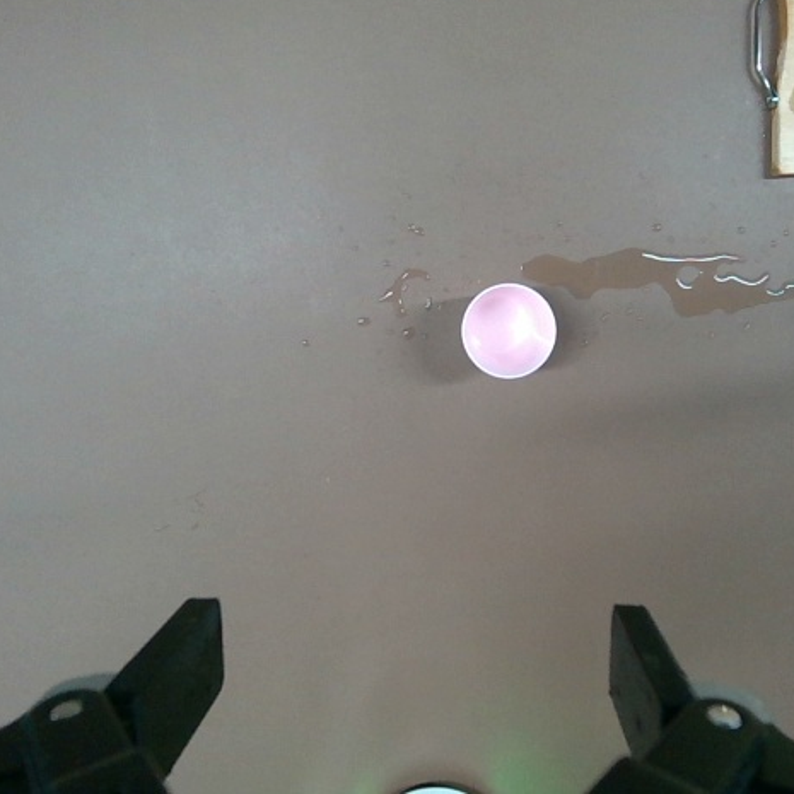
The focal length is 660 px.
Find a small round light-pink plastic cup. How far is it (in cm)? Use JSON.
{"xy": [509, 325], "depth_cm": 56.5}
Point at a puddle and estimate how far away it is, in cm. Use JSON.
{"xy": [699, 289], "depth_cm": 61.8}
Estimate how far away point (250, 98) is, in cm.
57.3
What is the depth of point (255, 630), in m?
0.672
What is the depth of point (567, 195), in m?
0.598
